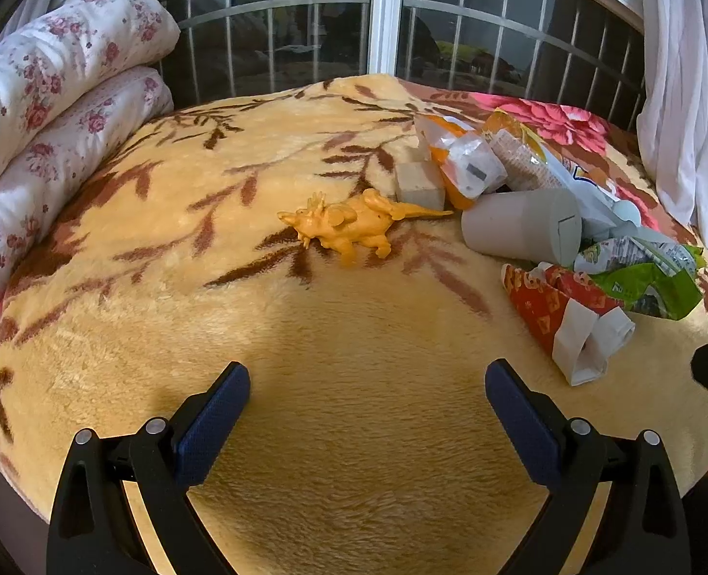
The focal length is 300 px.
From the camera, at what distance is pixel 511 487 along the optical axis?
0.083 metres

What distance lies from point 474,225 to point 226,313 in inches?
6.43

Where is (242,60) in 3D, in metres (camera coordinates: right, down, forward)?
(-0.280, -0.549, 0.534)

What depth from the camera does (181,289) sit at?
15.7cm

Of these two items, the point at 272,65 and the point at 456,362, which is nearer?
the point at 456,362

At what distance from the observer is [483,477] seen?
0.288 feet

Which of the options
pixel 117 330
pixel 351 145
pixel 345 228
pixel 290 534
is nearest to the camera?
pixel 290 534

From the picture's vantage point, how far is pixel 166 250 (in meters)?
0.190

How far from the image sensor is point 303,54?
0.537 metres

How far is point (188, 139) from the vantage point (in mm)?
309

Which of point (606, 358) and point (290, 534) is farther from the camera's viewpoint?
point (606, 358)

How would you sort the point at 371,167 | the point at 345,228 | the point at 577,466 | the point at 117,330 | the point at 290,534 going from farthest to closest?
the point at 371,167
the point at 345,228
the point at 117,330
the point at 290,534
the point at 577,466

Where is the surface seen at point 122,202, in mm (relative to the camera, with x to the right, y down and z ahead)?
(-247, -88, 237)

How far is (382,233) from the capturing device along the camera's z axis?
0.200m

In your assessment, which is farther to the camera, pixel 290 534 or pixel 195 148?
pixel 195 148

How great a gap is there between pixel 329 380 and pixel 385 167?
0.217 metres

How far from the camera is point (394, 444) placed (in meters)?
0.100

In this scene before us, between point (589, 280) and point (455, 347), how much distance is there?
3.26 inches

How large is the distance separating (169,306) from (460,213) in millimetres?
227

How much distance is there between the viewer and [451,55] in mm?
525

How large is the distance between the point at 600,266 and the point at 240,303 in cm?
22.0

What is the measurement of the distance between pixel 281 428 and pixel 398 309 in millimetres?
83

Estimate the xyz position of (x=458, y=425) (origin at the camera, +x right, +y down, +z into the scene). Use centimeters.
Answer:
(4.1, 5.5, 10.4)
